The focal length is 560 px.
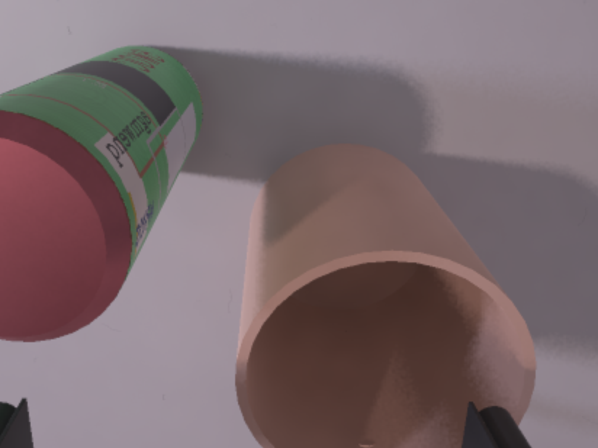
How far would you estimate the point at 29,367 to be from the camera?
0.924ft

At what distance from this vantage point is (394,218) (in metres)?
0.167

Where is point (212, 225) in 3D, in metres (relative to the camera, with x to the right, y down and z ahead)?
(-0.040, 0.000, 0.254)

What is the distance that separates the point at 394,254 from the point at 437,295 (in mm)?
97

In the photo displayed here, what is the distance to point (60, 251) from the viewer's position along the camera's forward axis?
109 mm

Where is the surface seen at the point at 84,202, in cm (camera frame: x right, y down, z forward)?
(-4.2, -0.4, 10.5)

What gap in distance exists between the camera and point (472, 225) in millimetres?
259

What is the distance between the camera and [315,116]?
0.773 ft

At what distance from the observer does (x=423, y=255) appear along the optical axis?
14.7cm

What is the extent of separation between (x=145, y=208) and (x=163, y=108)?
4.9 cm

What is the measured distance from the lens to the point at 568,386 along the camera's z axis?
29.7cm

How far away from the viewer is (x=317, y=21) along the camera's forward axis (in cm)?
22.0
